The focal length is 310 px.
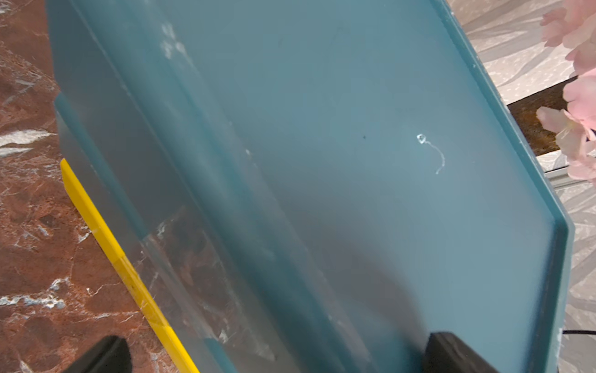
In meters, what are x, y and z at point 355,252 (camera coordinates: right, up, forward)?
(0.017, -0.019, 0.097)

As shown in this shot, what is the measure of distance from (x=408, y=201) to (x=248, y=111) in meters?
0.070

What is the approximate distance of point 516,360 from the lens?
13.5cm

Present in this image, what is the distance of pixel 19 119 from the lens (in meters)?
0.230

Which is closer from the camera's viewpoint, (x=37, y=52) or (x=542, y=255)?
(x=542, y=255)

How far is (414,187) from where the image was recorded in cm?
12.5

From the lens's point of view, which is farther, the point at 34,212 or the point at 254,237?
the point at 34,212

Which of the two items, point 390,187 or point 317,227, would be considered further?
point 390,187

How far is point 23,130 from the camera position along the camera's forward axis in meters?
0.229

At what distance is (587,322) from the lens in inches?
26.22

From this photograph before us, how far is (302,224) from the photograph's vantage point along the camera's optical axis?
88 millimetres

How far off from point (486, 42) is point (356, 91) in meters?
0.409

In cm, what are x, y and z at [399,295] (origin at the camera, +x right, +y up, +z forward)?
(3.2, -3.3, 10.3)

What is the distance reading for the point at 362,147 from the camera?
0.112m

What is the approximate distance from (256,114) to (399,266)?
67 mm

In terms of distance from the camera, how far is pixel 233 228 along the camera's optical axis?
69 millimetres

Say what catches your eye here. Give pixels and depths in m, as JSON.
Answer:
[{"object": "drawer chest", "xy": [337, 92], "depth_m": 0.112}]

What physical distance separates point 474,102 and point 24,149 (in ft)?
1.044
